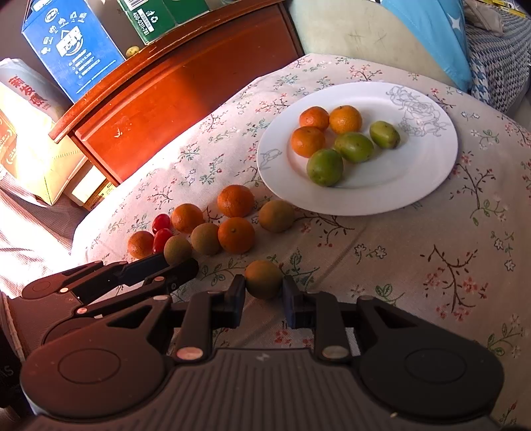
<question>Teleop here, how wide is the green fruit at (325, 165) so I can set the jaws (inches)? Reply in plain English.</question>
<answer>The green fruit at (325, 165) is approximately 1.2 inches in width.</answer>
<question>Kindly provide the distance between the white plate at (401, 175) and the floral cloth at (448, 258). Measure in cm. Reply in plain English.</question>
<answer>Measured in 3D, the distance from the white plate at (401, 175) to the floral cloth at (448, 258) is 7.7 centimeters.</answer>
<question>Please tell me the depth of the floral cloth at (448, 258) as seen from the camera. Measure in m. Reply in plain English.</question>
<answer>Measured from the camera, the floral cloth at (448, 258) is 0.133 meters away.</answer>
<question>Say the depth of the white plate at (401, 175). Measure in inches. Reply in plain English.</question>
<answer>The z-distance from the camera to the white plate at (401, 175) is 6.9 inches.</answer>
